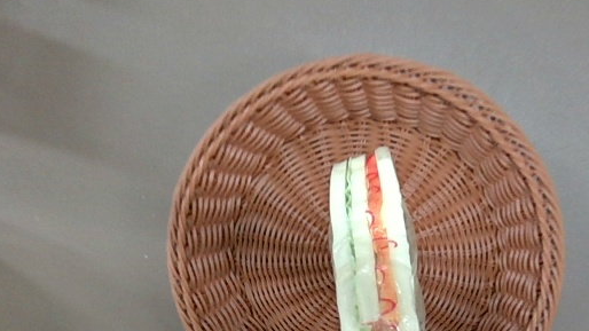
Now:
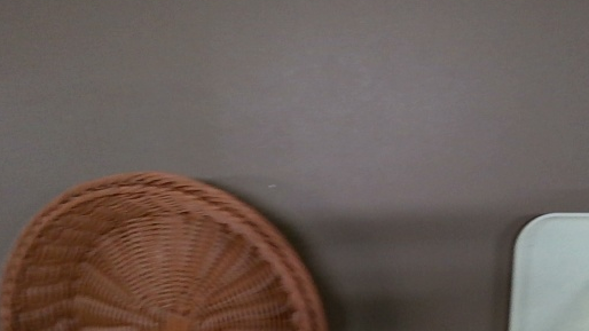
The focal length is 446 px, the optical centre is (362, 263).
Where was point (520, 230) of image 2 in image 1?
out of view
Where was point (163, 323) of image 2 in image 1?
hidden
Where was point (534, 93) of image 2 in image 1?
out of view
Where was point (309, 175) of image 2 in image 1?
[578, 156]
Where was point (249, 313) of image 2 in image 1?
[445, 273]
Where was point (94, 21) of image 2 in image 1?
out of view
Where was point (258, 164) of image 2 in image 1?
[531, 120]
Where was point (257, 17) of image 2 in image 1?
out of view
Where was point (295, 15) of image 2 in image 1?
out of view
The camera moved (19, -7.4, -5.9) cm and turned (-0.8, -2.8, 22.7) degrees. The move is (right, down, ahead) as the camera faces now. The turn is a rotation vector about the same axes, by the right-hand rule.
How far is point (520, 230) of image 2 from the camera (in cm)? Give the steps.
In image 1: out of view, so can't triangulate
Depth: about 40.3 cm
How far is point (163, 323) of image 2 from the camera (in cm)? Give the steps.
In image 1: hidden, so can't triangulate
Depth: about 43.0 cm
